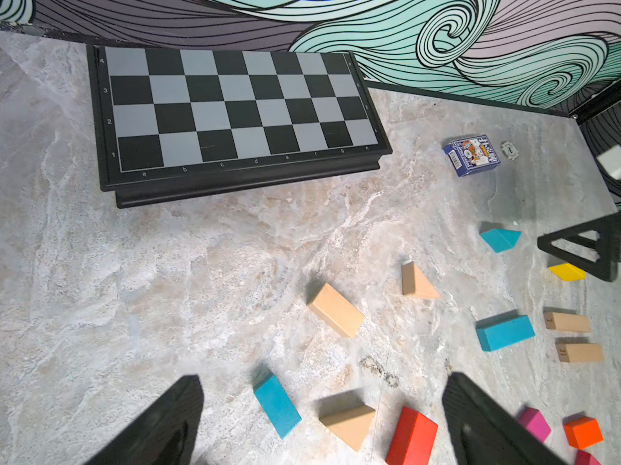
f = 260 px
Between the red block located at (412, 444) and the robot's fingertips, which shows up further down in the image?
the red block located at (412, 444)
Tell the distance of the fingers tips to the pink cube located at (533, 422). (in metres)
~0.405 m
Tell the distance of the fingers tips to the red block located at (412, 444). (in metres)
~0.257 m
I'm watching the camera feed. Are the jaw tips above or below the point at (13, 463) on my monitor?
above
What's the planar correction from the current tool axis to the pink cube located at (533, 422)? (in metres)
right by 0.276 m, then down by 0.263 m
